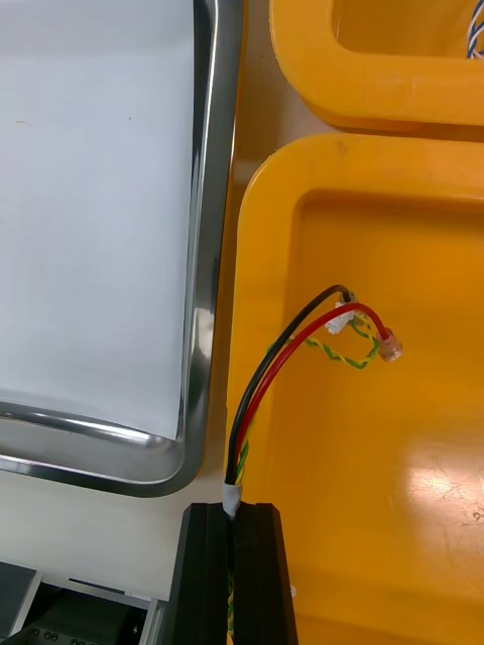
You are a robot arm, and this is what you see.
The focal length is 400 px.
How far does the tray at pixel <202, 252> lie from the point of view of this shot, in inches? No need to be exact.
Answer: I'd estimate 7 in.
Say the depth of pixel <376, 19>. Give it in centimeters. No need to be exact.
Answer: Estimated at 16 cm.
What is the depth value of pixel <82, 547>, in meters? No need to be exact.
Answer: Close to 0.28 m.
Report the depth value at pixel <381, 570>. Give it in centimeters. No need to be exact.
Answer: 24 cm or so.
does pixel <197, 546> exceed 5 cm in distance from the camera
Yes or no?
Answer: yes
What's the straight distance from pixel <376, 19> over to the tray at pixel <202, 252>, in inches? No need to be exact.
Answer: Looks like 5 in.
